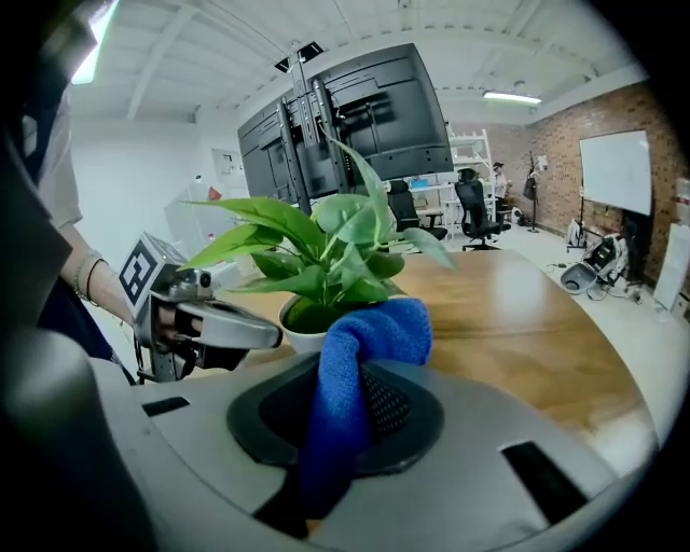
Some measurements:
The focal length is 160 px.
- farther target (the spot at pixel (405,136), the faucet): faucet not found
- distance from camera to the blue cloth (millimeters): 96
